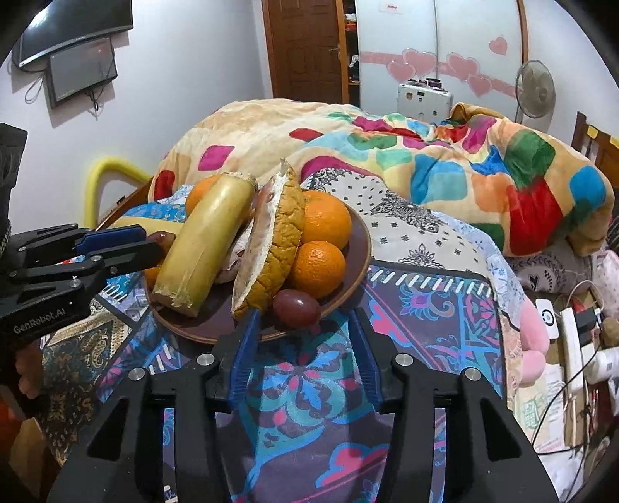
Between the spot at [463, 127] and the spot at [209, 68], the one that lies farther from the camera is the spot at [209, 68].
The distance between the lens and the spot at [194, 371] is 68 millimetres.
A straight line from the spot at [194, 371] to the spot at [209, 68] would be 2164 millimetres long.
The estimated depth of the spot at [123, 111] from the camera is 866 millimetres.
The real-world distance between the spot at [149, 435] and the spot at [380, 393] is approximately 74 millimetres.
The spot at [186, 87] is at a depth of 1250 millimetres.
